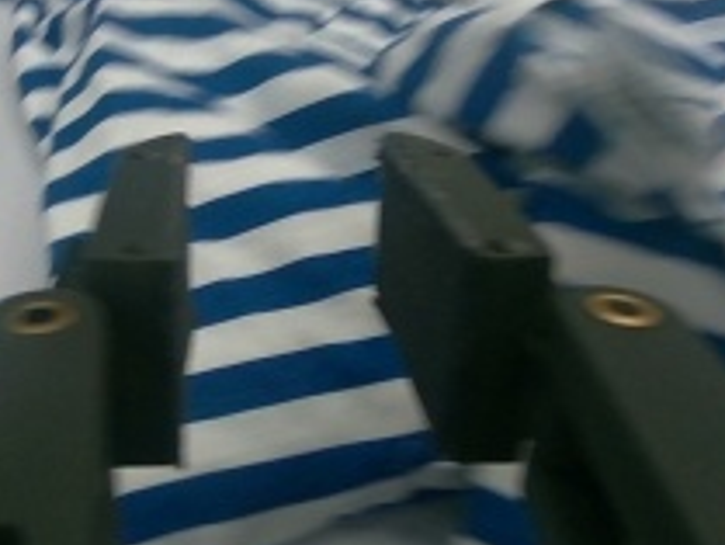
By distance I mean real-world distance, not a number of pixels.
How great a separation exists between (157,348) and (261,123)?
15.6 centimetres

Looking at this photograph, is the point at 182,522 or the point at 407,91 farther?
the point at 407,91

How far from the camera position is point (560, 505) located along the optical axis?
0.08 metres

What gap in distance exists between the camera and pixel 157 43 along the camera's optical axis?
0.805 feet

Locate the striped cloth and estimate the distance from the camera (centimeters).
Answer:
(227, 22), 25.6 centimeters

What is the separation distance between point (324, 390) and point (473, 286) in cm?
10.2

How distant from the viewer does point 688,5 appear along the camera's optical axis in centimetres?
28.3

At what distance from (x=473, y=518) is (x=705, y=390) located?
0.334ft

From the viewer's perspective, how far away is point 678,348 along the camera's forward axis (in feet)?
0.24

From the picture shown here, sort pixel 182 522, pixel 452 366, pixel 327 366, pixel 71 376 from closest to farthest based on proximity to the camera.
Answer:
1. pixel 71 376
2. pixel 452 366
3. pixel 182 522
4. pixel 327 366

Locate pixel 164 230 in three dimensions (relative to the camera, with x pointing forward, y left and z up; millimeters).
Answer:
(82, 22, 5)

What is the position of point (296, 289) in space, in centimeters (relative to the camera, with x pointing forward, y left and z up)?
(19.3, 1.7, -0.4)

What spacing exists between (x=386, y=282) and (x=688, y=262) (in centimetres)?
12.5

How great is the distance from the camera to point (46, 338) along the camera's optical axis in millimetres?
68

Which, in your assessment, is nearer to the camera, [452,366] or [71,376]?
[71,376]

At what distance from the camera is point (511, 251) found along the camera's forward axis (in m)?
0.08

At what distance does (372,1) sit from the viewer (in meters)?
0.27

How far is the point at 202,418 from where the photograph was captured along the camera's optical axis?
16.9 centimetres
